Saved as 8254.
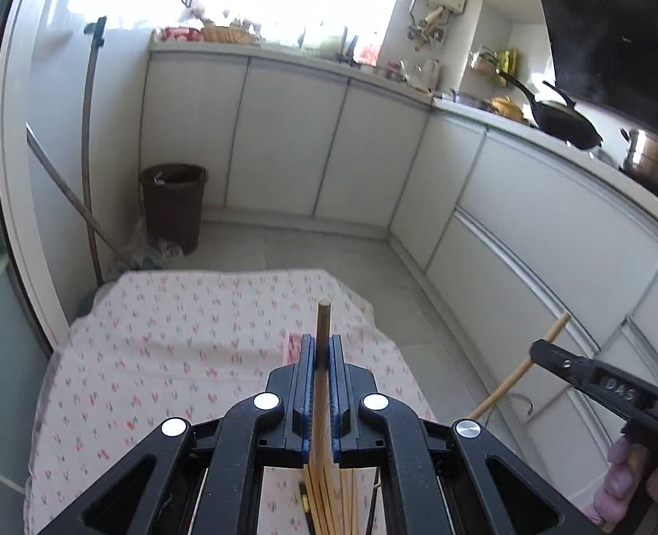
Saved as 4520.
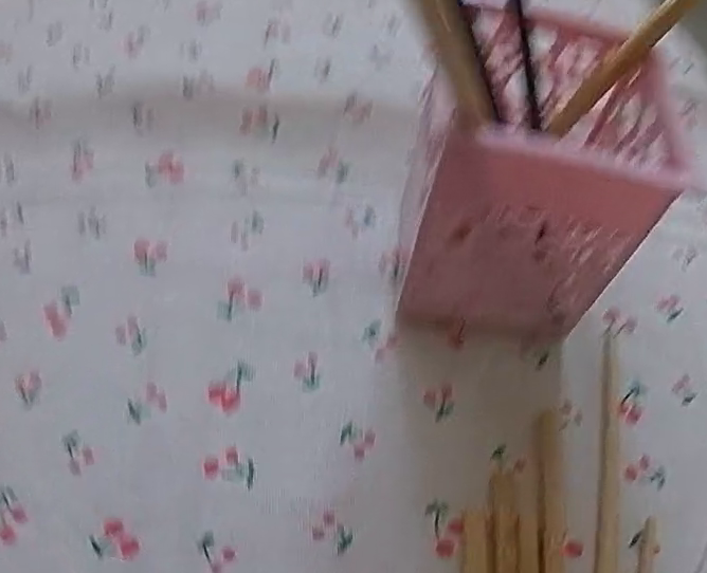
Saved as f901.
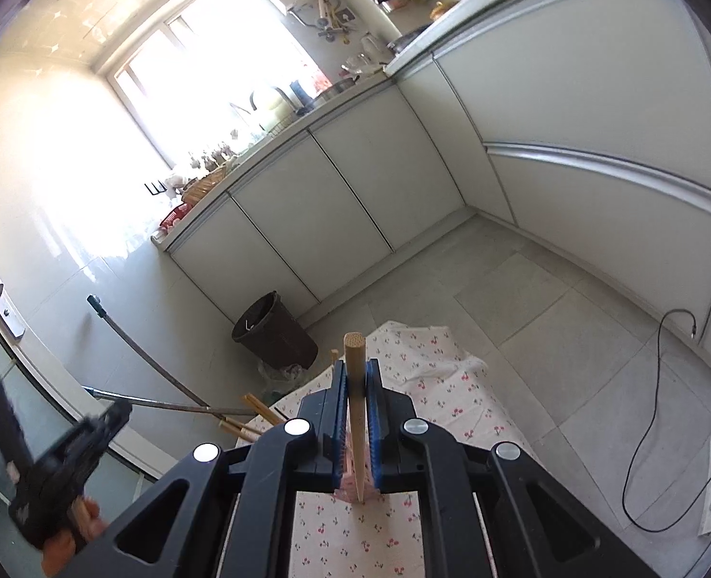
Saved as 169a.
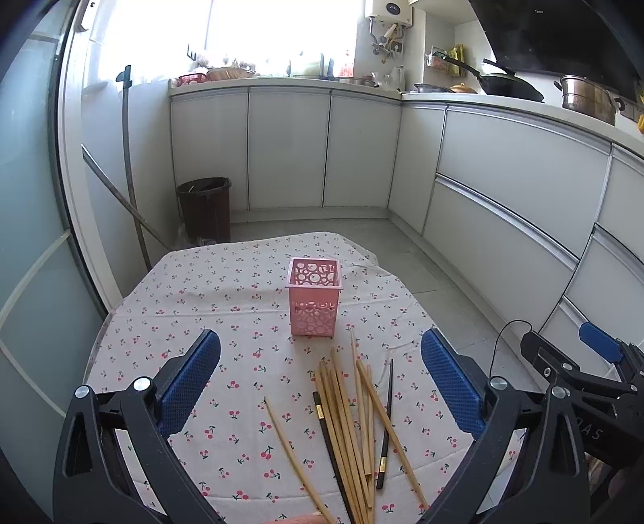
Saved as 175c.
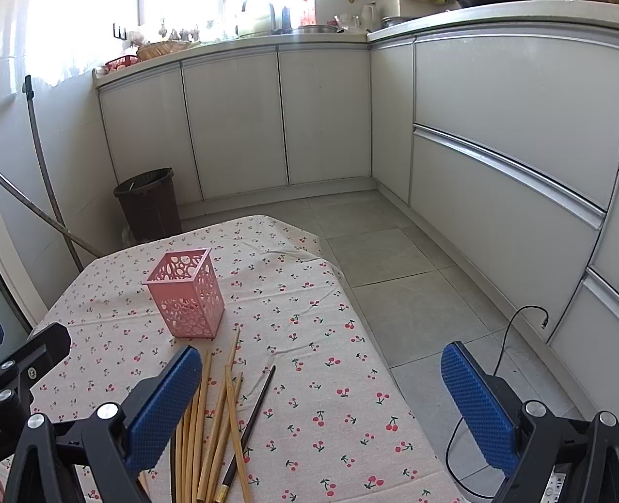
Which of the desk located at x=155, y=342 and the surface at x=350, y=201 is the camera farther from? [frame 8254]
The surface at x=350, y=201.

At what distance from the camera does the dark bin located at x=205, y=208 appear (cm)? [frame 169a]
Approximately 94.6 centimeters.

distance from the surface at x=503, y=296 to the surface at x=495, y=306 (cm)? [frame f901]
Approximately 4.3 centimeters.

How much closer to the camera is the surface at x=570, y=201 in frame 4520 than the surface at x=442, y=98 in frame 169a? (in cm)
61.4 centimeters.

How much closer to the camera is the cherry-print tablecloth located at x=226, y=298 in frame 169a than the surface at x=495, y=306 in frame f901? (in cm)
41.2 centimeters.

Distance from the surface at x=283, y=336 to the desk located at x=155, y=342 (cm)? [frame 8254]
Approximately 22.4 centimeters.

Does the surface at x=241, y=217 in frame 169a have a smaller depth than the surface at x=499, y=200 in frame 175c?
No.

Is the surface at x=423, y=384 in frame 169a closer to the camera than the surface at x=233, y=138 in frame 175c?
Yes.

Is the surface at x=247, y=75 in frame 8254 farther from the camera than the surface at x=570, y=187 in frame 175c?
Yes.

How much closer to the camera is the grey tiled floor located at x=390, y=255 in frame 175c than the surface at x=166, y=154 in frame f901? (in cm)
48.4 centimeters.

